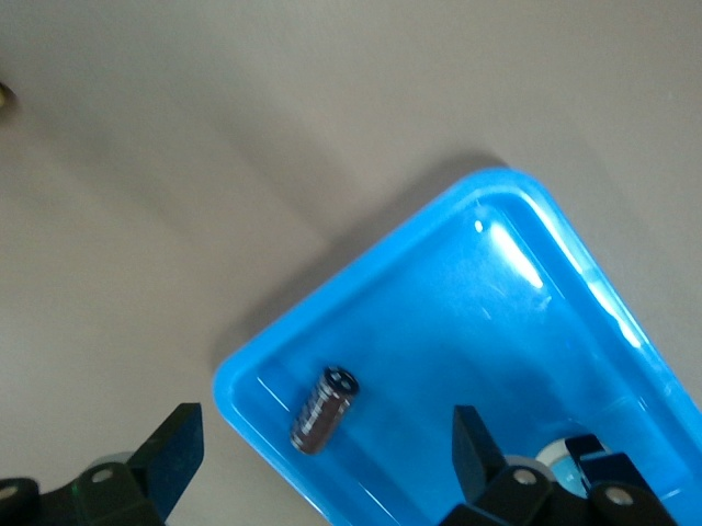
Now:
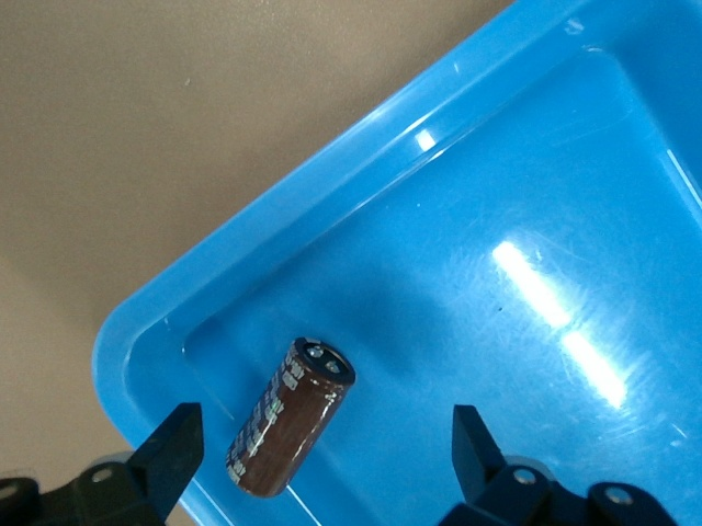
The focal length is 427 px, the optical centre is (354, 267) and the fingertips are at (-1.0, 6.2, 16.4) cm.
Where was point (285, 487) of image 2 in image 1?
[324, 449]
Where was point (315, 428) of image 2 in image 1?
[338, 417]
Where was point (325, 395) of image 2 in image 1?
[342, 401]
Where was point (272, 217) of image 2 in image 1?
[308, 314]
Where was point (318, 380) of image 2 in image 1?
[338, 394]
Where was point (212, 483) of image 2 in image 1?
[283, 448]
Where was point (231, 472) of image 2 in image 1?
[293, 442]
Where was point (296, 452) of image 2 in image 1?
[328, 431]
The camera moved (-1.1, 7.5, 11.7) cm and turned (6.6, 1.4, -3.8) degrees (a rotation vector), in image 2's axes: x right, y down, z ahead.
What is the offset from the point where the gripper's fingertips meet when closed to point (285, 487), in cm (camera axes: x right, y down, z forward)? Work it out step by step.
In image 1: (324, 449)
Lens distortion: small
Corrected for the turn = (324, 449) rotated by (-6.6, -1.4, 3.8) degrees = (297, 508)
Shift in y = 508 − 487 = 21 px
Pixels from centre = 508 − 267 = 241 px
Depth = (focal length × move down − pixels from centre × move ahead) / shift = (427 × 7.5 − 241 × 11.7) / 21 = (3202.5 − 2819.7) / 21 = 382.8 / 21 = 18.2 cm
Right of the camera = (x − centre x) × depth / focal length = (285 − 354) × 18.2 / 427 = -2.9 cm
Down from the camera = (y − centre y) × depth / focal length = (487 − 267) × 18.2 / 427 = 9.4 cm
Offset = (right, down, depth) − fingertips = (-2.9, 9.4, 18.2) − (-1.0, 6.2, 16.4) = (-1.9, 3.2, 1.8) cm
If I closed now, would that point be between the fingertips? no
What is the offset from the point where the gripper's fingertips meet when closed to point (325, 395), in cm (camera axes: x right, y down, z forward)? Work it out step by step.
In image 1: (342, 401)
Lens distortion: small
Corrected for the turn = (342, 401) rotated by (-6.6, -1.4, 3.8) degrees = (320, 456)
Shift in y = 456 − 395 = 61 px
Pixels from centre = 456 − 267 = 189 px
Depth = (focal length × move down − pixels from centre × move ahead) / shift = (427 × 7.5 − 189 × 11.7) / 61 = (3202.5 − 2211.3) / 61 = 991.2 / 61 = 16.2 cm
Right of the camera = (x − centre x) × depth / focal length = (325 − 354) × 16.2 / 427 = -1.1 cm
Down from the camera = (y − centre y) × depth / focal length = (395 − 267) × 16.2 / 427 = 4.9 cm
Offset = (right, down, depth) − fingertips = (-1.1, 4.9, 16.2) − (-1.0, 6.2, 16.4) = (-0.1, -1.3, -0.2) cm
If I closed now, would that point be between the fingertips? maybe
